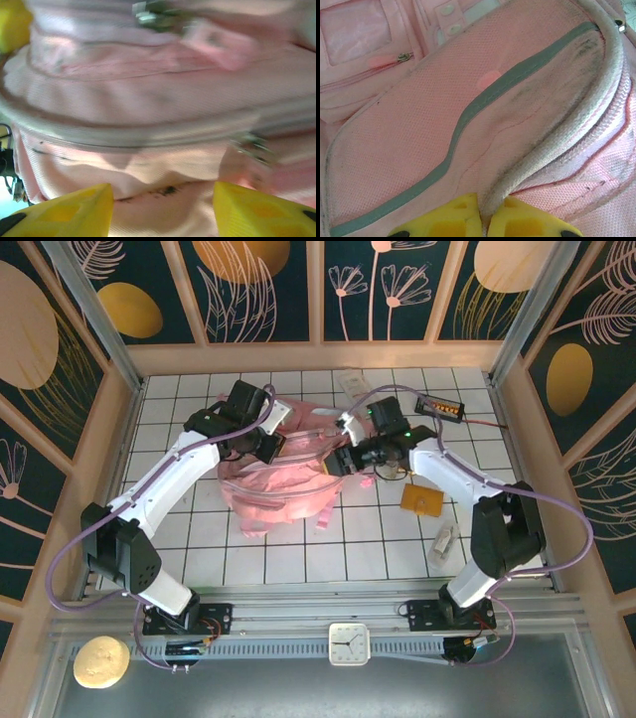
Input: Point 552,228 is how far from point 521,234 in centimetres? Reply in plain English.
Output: The distance of point 521,234 from point 552,228 is about 1.1 cm.
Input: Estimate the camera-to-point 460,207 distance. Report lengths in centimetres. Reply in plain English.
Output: The depth of point 460,207 is 7.8 cm.
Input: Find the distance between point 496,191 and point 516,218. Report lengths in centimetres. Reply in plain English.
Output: Measured in 3D, the distance from point 496,191 to point 516,218 is 1.1 cm.
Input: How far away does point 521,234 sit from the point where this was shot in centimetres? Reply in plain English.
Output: The distance between the lens and point 521,234 is 7.1 cm.
